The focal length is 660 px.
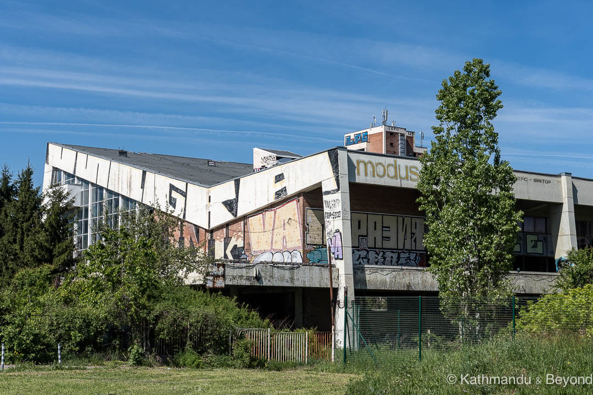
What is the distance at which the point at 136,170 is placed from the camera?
4350cm

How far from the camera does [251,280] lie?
30047mm

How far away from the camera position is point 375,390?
13789mm

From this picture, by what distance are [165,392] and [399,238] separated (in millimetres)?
22550

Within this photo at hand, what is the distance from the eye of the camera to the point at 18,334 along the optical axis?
75.3 feet

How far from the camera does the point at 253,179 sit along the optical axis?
3656 cm

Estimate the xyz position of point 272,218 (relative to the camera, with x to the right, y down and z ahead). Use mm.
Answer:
(-1311, 1134, 35656)

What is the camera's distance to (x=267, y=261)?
109 ft

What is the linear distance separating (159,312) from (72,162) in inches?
1137

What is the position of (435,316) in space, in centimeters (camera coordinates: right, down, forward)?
(520, 446, 2483)

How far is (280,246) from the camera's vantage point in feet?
115

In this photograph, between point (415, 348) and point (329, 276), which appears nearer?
point (415, 348)

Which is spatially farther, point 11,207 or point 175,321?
point 11,207

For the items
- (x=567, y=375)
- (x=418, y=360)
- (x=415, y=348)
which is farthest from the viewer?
(x=415, y=348)

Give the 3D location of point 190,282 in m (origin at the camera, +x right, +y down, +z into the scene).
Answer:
(-4.91, 3.94, 30.70)

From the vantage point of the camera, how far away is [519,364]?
12.9 metres

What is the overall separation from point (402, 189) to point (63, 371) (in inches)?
833

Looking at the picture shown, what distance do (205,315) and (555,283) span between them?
19.1 metres

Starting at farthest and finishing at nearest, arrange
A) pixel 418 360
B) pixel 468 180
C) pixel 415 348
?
1. pixel 468 180
2. pixel 415 348
3. pixel 418 360

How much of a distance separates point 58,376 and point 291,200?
17.1 m

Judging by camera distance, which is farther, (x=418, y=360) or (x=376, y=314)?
(x=376, y=314)

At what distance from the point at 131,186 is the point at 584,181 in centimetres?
2832

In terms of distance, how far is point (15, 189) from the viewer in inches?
1730
